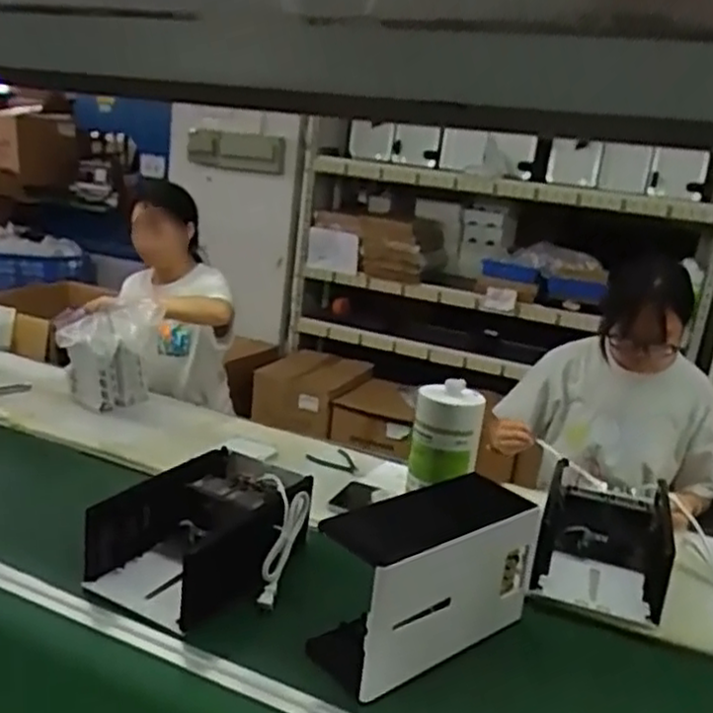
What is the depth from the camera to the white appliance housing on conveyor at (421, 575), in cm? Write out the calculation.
Edges: (305, 645), (540, 516)
Real size across the view ≈ 39.9 cm
Size in the image = √((540 − 305)² + (645 − 516)²) = 268 px
Focal length ≈ 730 px
Depth = focal length × real size ÷ size in the image = 730 × 39.9 ÷ 268 = 108.7 cm
